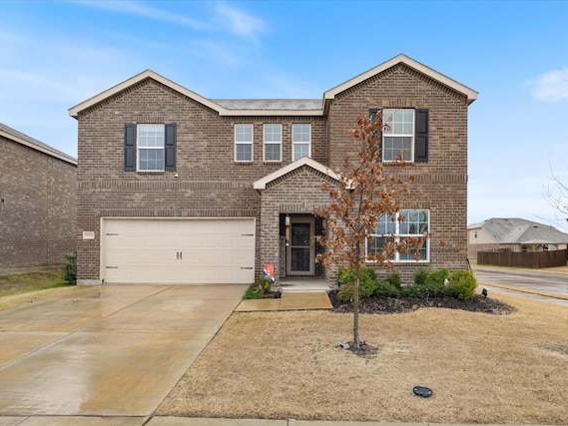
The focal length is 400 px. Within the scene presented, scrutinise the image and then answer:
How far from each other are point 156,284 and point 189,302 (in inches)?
165

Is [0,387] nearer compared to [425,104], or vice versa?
[0,387]

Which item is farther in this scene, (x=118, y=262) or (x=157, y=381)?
(x=118, y=262)

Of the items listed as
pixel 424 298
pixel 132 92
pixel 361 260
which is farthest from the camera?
pixel 132 92

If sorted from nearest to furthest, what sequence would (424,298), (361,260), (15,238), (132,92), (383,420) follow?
1. (383,420)
2. (361,260)
3. (424,298)
4. (132,92)
5. (15,238)

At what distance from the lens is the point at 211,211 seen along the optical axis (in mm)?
14630

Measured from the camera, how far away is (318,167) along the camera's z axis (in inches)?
489

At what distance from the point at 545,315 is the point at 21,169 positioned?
66.9ft

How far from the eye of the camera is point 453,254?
12.6m

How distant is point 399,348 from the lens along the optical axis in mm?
6643

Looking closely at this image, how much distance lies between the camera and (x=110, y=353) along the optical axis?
6.57m

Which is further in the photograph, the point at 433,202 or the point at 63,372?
the point at 433,202

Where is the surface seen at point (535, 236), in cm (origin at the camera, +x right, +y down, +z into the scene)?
(2704, 257, 4252)

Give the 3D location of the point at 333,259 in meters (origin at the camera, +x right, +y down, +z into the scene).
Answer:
(0.88, 0.83, 7.07)

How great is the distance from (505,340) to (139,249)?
1221cm

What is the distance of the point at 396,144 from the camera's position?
12.9 m

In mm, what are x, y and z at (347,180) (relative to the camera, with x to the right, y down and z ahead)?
(1077, -555, 6730)

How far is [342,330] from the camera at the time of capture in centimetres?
784

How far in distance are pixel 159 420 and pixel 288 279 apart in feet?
32.8

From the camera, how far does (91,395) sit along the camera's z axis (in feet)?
16.1

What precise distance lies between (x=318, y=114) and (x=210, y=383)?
1128cm

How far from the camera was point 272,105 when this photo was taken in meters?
15.9

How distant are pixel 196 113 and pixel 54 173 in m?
9.95
